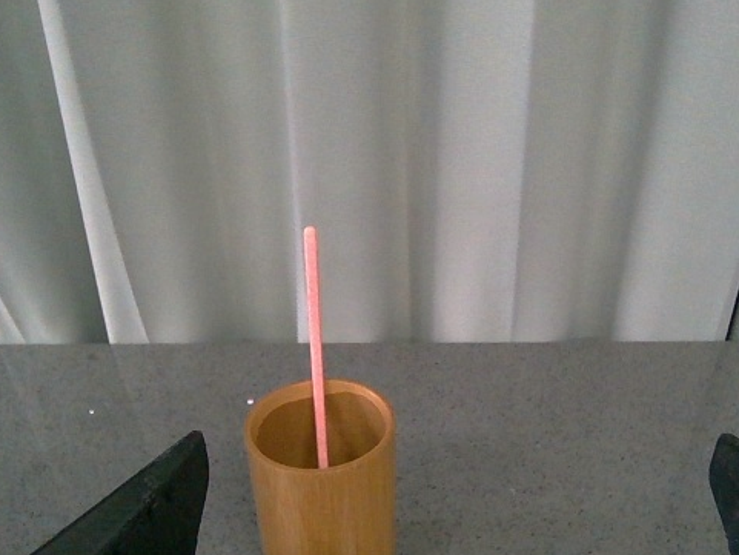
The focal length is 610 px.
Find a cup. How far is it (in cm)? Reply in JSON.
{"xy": [326, 520], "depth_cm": 32.1}
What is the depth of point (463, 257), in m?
0.606
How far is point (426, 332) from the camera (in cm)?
66.7
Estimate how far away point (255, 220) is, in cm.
62.4
